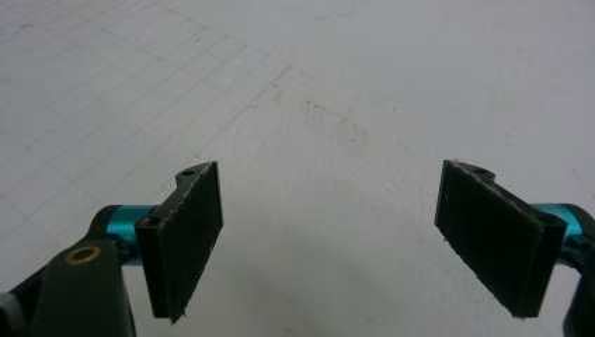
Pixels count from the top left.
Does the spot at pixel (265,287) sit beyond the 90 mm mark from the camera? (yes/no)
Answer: yes
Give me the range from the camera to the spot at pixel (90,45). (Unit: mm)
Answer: 217 mm
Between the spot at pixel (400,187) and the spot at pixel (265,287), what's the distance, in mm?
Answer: 86 mm
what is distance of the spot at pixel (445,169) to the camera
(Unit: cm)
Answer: 9.7 cm
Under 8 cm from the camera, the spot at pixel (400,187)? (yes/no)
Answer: no
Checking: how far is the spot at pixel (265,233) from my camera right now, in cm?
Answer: 14.5 cm
